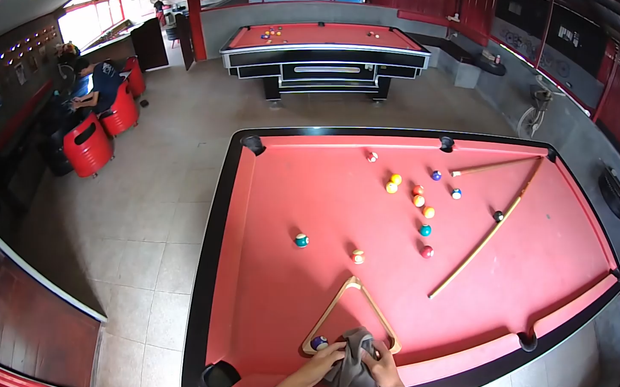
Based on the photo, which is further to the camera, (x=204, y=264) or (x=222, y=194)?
(x=222, y=194)

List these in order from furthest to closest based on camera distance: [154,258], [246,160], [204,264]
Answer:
[154,258], [246,160], [204,264]

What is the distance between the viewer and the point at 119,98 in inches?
88.56

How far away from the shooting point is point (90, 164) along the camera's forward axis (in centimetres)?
193.0

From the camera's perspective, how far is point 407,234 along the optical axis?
898mm

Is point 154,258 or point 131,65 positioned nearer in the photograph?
point 154,258

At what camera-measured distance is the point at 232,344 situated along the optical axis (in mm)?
619

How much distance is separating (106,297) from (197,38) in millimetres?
3880

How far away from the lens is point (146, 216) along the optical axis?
180.1 cm

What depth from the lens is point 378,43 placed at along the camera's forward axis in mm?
2207

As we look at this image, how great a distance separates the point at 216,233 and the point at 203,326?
0.321 m

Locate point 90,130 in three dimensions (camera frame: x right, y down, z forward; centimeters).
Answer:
(-218.0, -61.8, 188.0)

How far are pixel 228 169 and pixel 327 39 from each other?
76.41 inches

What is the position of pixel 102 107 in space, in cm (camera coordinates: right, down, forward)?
(-227.0, -92.9, 209.8)

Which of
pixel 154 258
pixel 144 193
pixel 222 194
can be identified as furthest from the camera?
pixel 144 193

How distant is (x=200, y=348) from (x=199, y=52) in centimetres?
432.3

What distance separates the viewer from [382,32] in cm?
254.1

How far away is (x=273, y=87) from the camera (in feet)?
8.082

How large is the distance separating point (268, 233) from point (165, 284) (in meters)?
1.096

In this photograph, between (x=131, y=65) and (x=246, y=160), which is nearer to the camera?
(x=246, y=160)

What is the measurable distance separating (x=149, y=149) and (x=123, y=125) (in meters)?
0.708

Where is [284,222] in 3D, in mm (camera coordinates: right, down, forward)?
(-90, 104, 925)

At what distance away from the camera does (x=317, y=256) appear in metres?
0.854
